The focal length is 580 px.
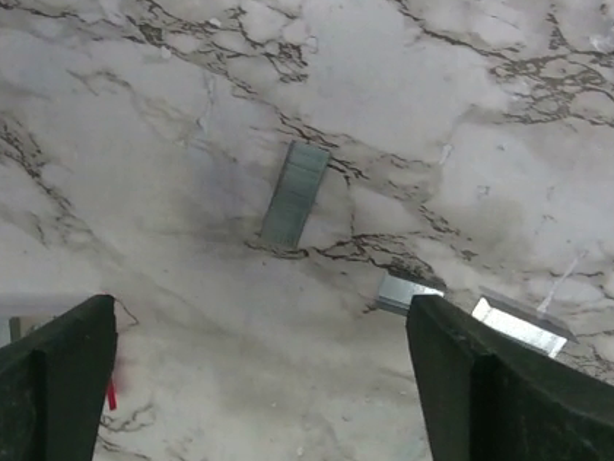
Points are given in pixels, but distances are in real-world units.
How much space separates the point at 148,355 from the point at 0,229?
0.067m

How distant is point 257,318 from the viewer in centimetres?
20.0

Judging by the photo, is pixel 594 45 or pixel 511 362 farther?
pixel 594 45

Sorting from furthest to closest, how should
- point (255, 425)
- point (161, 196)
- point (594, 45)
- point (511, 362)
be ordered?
point (255, 425) → point (161, 196) → point (594, 45) → point (511, 362)

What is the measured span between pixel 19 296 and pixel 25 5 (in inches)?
3.89

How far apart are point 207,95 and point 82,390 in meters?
0.095

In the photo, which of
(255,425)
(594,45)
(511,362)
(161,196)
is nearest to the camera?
(511,362)

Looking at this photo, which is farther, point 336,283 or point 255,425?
point 255,425

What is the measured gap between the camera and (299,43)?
0.168m

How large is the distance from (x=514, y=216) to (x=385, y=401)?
3.17 inches

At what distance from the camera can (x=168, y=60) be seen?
0.171 metres

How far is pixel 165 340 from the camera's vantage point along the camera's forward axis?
20.5cm

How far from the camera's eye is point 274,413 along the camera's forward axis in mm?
214

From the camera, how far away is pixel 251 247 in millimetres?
191

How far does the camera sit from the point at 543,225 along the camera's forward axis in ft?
0.604

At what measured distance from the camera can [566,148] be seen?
0.576ft

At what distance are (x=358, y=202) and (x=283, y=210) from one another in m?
0.024

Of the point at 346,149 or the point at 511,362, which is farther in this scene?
the point at 346,149

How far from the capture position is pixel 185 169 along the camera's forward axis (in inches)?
7.20

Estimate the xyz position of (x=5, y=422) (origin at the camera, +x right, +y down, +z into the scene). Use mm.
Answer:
(-46, 29, 86)

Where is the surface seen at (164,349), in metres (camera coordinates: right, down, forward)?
(-0.052, 0.043, 0.206)

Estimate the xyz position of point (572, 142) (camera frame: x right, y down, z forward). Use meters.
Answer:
(0.080, -0.027, 0.175)
